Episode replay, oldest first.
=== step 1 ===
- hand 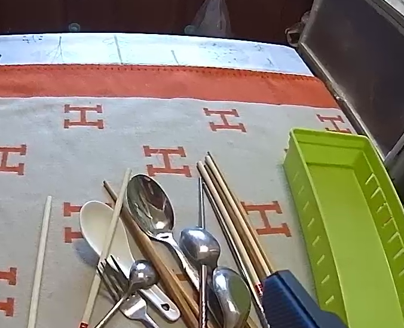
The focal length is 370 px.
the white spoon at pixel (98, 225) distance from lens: 11.9 in
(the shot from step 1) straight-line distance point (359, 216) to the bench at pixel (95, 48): 17.3 in
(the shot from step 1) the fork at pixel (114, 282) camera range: 11.2 in
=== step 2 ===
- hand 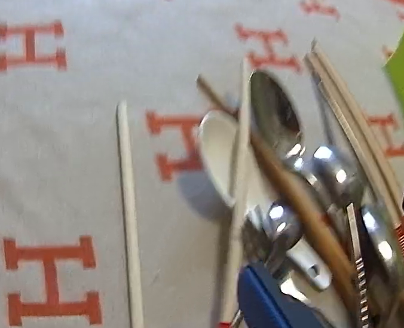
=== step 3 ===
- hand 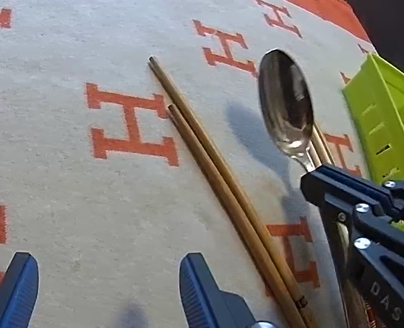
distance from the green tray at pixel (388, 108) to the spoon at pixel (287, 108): 5.1 in
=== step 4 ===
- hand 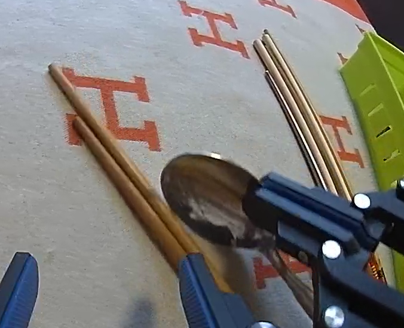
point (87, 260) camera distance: 5.5 in
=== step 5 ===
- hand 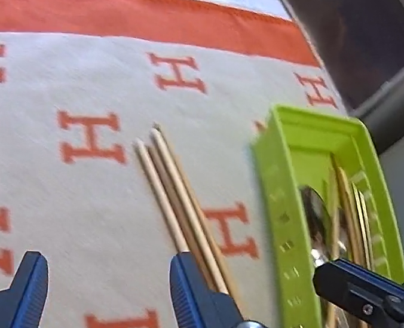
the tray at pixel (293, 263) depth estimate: 9.9 in
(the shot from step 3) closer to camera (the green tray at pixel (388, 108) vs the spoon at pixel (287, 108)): The spoon
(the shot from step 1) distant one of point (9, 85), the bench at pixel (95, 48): The bench at pixel (95, 48)
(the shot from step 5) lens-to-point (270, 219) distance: 11.4 in
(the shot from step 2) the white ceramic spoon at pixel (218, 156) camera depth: 7.6 in
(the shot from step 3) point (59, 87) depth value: 6.9 in
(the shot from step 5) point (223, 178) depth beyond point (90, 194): 2.1 in
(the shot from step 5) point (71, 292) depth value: 8.1 in
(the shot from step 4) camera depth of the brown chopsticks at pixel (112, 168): 6.4 in
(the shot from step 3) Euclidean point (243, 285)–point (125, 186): 3.1 in
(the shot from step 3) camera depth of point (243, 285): 7.2 in
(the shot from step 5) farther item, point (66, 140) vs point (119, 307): Point (66, 140)
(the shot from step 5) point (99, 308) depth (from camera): 8.2 in
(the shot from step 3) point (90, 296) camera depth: 5.5 in
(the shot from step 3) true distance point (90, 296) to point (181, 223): 2.3 in
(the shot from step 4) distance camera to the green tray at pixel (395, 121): 10.2 in
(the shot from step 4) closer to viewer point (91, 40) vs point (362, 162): Point (91, 40)
